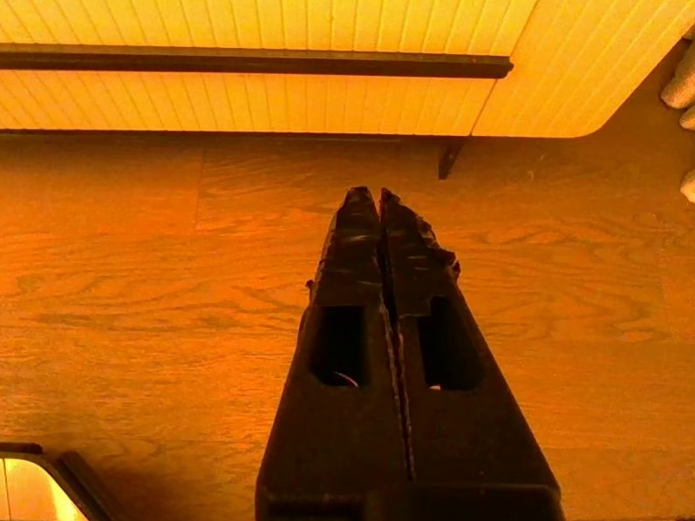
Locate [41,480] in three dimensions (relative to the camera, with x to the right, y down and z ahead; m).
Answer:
(-0.226, 0.162, 0.405)

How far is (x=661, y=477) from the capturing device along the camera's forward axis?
2.172 feet

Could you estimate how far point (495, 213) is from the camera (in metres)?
0.77

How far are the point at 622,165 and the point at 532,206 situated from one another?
14.8 centimetres

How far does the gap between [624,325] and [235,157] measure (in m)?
0.56

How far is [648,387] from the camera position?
2.284ft

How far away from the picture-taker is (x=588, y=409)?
27.00 inches

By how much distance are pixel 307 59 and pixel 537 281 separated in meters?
0.42

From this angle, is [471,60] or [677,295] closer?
[471,60]

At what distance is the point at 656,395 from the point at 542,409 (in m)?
0.14

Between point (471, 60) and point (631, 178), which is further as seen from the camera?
point (631, 178)

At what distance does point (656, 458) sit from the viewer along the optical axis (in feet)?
2.19

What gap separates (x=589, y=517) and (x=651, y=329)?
242mm

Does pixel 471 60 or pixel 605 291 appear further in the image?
pixel 605 291

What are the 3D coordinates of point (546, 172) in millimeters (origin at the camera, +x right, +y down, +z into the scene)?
(275, -122, 787)

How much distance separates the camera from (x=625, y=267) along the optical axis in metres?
0.74

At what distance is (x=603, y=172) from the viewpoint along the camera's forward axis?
0.79 metres

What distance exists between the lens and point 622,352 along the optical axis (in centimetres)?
70.9

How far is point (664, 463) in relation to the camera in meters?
0.67

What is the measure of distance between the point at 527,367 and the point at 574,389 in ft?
0.20

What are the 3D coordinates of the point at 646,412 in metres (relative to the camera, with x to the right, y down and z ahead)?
(0.356, 0.181, 0.686)
